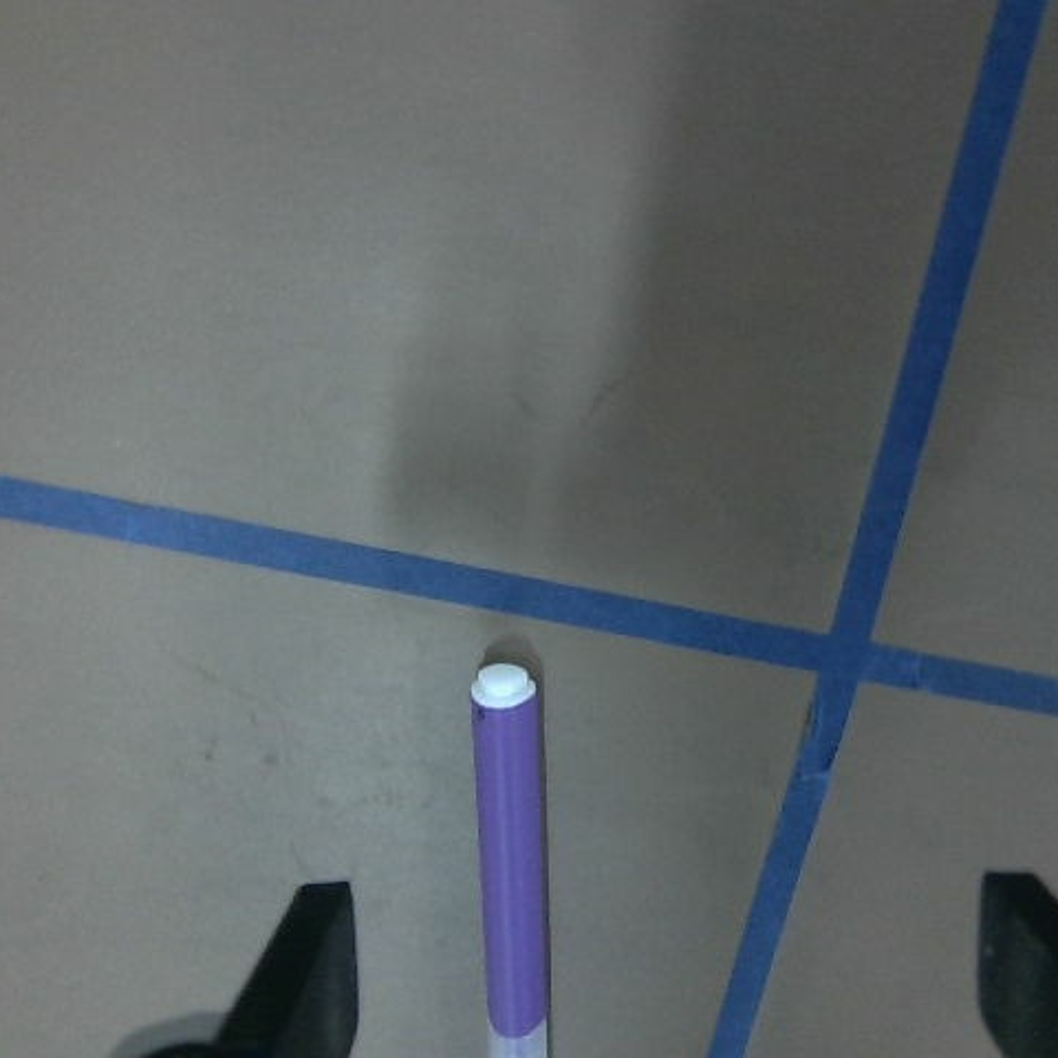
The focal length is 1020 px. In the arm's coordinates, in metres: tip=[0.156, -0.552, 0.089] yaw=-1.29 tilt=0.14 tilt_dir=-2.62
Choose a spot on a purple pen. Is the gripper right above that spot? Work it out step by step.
Purple pen: pixel (503, 693)
Spot straight below the gripper: (621, 677)
Gap right in the picture ≈ -0.028 m
Gap up in the picture ≈ 0.002 m
Picture right, in the arm's axes = (cos(yaw), sin(yaw)) = (cos(-1.29), sin(-1.29)) = (0.277, -0.961)
Picture up, in the arm's axes = (-sin(yaw), cos(yaw)) = (0.961, 0.277)
Move = gap right × picture right + gap up × picture up = -0.028 × (0.277, -0.961) + 0.002 × (0.961, 0.277) = (-0.006, 0.027) m
Goal = tip + move = (0.156, -0.552) + (-0.006, 0.027) = (0.150, -0.525) m
Length of the move = √((-0.006)² + 0.027²) = 0.028 m
Lined up (within 0.02 m)? 0.028 ≥ 0.02, so no
